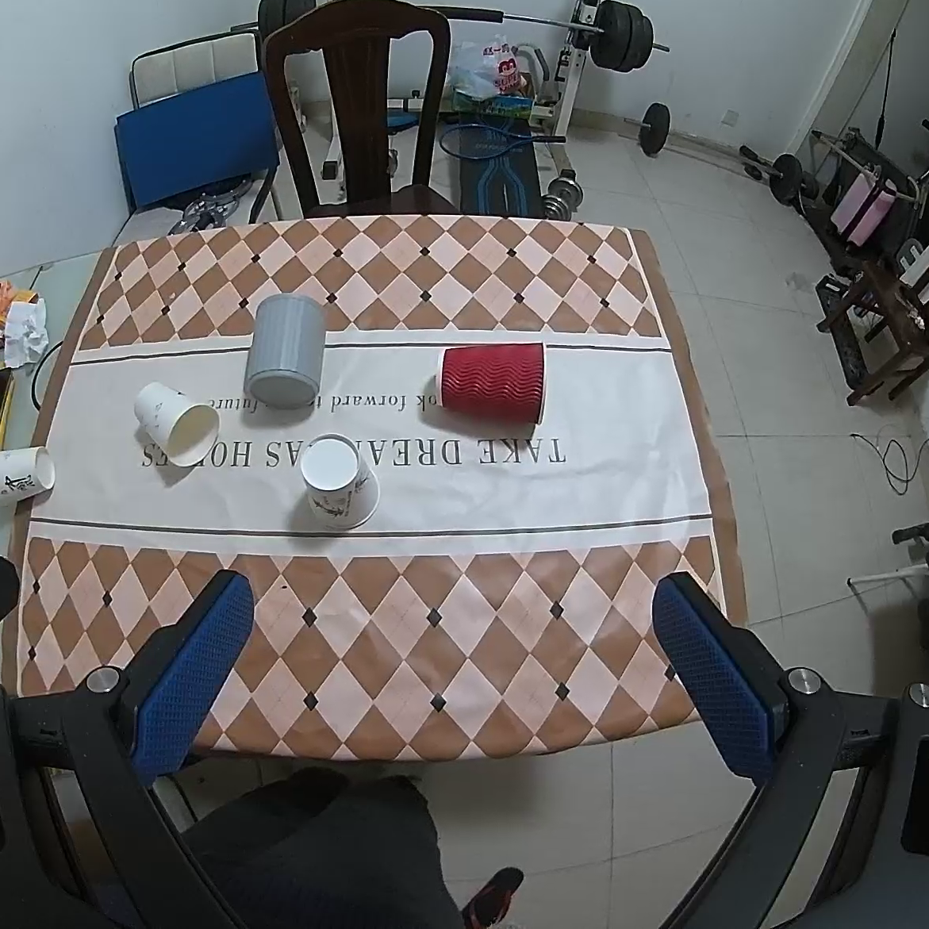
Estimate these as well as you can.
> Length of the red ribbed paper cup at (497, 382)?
Based on the photo, the length of the red ribbed paper cup at (497, 382) is estimated at 4.2 inches.
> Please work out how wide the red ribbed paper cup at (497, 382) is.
A grasp on the red ribbed paper cup at (497, 382) requires a jaw opening of about 2.9 inches.
